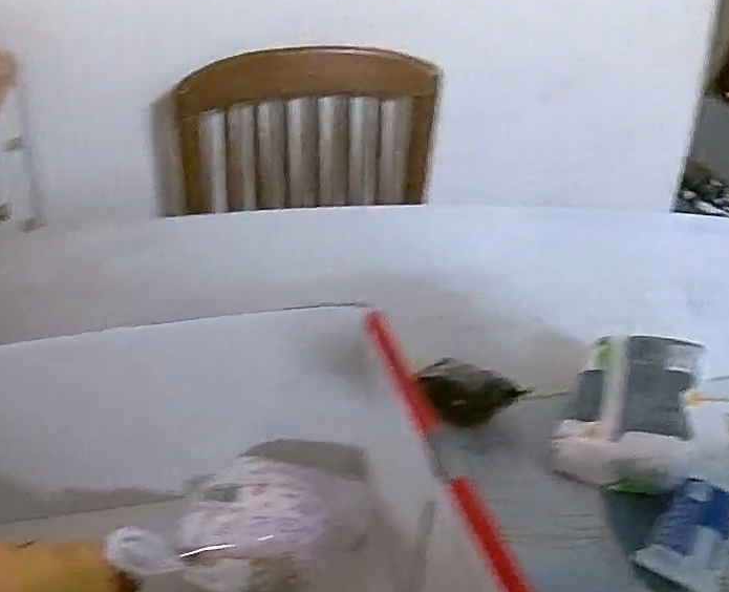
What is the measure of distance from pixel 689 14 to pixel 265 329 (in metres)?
1.381

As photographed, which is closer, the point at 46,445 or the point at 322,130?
the point at 46,445

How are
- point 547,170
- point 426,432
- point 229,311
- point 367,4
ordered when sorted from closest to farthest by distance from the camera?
point 426,432
point 229,311
point 367,4
point 547,170

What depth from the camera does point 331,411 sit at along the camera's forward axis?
1.332ft

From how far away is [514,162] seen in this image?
1487 mm

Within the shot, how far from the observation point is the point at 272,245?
26.67 inches

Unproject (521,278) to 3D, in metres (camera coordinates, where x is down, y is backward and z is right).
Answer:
(-0.017, -0.661, 0.133)

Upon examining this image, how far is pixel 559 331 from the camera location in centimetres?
59.5

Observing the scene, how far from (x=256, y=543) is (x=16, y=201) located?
3.019 ft

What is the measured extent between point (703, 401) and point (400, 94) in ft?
2.898

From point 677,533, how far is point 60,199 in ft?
3.857

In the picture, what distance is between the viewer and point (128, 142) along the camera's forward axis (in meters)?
1.278

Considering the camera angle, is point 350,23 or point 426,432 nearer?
point 426,432

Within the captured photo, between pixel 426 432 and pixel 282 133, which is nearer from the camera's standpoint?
pixel 426 432

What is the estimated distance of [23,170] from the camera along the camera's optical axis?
116.9 cm

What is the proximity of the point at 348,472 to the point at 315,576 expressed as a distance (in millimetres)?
75

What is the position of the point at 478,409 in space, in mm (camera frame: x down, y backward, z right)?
(66, -462, 68)

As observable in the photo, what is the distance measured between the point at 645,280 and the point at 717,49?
2784mm

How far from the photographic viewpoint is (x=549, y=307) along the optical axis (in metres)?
0.623

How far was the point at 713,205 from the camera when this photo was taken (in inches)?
112.10

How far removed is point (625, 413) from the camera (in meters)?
0.448

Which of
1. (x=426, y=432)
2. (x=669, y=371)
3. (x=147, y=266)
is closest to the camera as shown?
(x=426, y=432)

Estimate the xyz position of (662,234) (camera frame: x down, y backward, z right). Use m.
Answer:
(-0.073, -0.779, 0.308)
